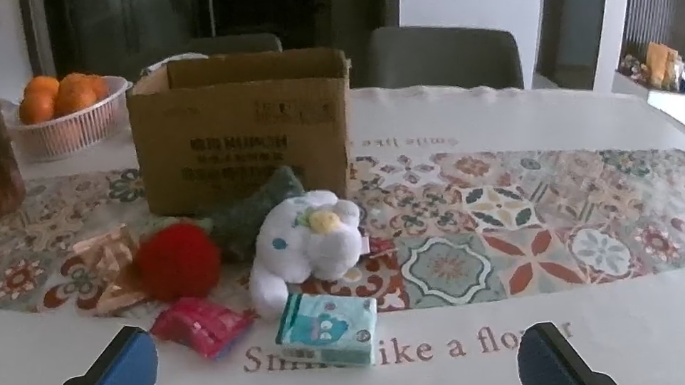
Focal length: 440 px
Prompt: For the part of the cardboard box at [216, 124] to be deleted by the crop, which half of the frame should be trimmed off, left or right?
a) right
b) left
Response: b) left

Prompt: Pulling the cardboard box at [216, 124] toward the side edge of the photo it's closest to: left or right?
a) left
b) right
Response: a) left

